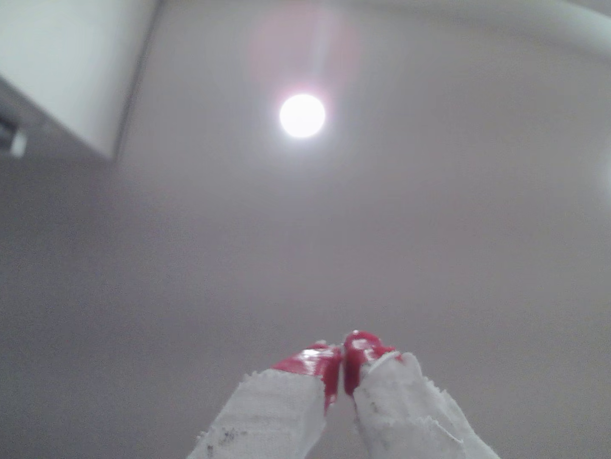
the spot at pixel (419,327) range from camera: 78.4 cm
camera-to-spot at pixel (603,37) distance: 84.1 cm
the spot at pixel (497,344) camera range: 77.9 cm
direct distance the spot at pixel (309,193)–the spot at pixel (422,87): 26.7 cm
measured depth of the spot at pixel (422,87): 83.6 cm
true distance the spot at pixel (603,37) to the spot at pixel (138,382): 110.3 cm
